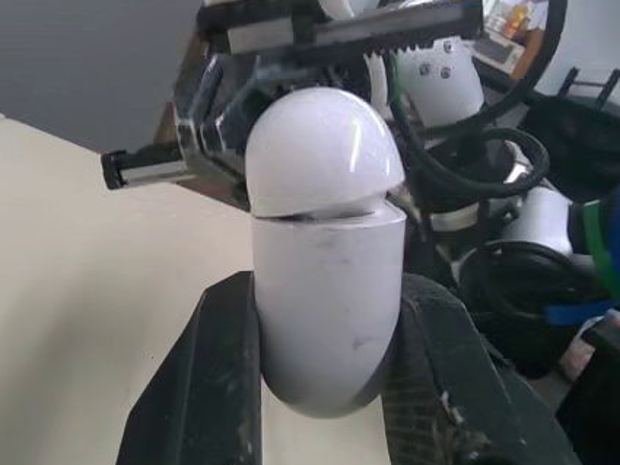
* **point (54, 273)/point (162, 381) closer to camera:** point (162, 381)
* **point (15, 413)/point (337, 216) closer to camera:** point (337, 216)
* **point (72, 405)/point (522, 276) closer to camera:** point (72, 405)
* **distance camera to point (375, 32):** 14 cm
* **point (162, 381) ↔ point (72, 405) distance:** 19 cm
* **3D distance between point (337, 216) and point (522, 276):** 27 cm
